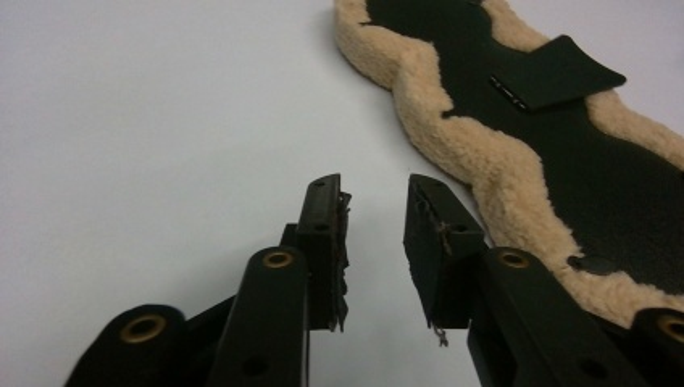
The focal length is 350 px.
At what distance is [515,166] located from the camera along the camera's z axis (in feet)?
0.54

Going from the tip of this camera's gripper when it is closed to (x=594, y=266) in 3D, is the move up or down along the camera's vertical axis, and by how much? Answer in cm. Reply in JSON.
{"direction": "down", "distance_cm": 2.3}

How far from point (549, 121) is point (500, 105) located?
0.03 metres

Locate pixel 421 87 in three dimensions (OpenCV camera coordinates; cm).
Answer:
(4.4, -5.8, 19.2)

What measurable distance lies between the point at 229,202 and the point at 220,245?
0.02m

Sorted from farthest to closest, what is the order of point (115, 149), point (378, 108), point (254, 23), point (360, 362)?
point (254, 23) > point (378, 108) > point (115, 149) > point (360, 362)

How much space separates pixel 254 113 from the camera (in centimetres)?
21.2

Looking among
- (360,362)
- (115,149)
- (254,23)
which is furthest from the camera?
(254,23)

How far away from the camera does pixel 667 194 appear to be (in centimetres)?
16.9

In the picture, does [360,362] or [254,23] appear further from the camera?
[254,23]

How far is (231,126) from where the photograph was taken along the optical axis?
0.670 feet

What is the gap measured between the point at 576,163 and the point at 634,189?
0.03m

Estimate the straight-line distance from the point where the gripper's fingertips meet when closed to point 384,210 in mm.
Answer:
69

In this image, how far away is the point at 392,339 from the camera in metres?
0.15

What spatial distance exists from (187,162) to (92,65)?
0.11 meters

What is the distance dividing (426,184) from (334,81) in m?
0.16

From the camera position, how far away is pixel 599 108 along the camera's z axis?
0.642 ft

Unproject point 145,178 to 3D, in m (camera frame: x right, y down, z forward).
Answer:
(-0.101, -0.008, 0.179)

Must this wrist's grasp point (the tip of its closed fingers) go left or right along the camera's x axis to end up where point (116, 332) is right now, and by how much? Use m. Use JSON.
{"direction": "left", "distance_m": 0.046}

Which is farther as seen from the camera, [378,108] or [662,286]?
[378,108]

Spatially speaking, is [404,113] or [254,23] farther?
[254,23]

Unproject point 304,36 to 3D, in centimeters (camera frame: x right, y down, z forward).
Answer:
(-2.8, -11.8, 26.1)

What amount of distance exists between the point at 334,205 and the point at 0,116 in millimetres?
220

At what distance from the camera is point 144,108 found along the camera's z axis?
206 millimetres

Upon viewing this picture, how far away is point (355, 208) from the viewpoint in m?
0.18

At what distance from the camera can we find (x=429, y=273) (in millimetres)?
83

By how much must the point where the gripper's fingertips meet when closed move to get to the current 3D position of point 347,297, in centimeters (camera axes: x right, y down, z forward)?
(-0.7, 3.8, 4.1)
